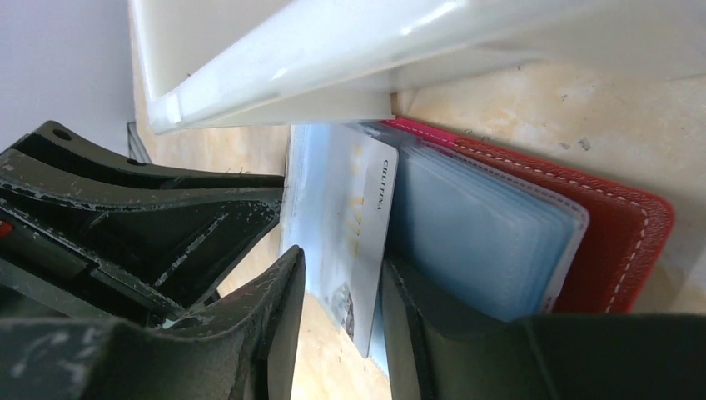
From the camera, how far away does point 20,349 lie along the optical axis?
3.2cm

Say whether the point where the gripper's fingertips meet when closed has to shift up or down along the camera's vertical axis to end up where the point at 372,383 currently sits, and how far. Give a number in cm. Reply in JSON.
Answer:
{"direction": "down", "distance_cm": 7.1}

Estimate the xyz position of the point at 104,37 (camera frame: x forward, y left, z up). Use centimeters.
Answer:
(51.0, 35.7, 23.5)

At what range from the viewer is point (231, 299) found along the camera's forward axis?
90 mm

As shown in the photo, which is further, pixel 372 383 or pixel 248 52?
pixel 372 383

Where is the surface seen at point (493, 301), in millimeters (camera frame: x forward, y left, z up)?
(92, -36, -25)

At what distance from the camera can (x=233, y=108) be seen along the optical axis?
81 millimetres

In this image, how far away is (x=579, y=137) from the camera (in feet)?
0.303

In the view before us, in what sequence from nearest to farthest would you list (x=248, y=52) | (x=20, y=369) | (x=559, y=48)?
(x=20, y=369) → (x=248, y=52) → (x=559, y=48)

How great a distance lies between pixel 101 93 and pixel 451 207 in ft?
2.074

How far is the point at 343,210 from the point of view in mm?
143

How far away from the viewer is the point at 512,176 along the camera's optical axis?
0.338 ft

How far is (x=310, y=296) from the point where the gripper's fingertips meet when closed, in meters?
0.079

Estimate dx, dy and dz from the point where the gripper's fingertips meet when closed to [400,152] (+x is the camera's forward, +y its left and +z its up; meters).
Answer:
(-0.032, -0.019, 0.037)

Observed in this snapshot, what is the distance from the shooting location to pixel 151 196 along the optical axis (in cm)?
16.4

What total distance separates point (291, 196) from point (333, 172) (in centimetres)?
4.1

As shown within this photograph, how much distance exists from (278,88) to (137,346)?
0.048 meters

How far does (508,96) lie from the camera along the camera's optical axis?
105 mm

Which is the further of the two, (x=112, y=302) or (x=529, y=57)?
(x=112, y=302)

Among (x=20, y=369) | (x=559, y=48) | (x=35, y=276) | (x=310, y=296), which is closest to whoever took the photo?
(x=20, y=369)

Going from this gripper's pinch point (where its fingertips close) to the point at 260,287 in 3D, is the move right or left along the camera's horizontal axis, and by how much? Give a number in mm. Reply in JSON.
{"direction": "left", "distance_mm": 21}

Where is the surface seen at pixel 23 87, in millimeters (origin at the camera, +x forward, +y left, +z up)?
(489, 452, 157)

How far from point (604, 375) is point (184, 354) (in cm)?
4.5

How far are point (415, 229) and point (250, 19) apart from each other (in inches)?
3.68

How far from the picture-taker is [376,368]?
176 millimetres

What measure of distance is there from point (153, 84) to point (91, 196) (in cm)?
7.3
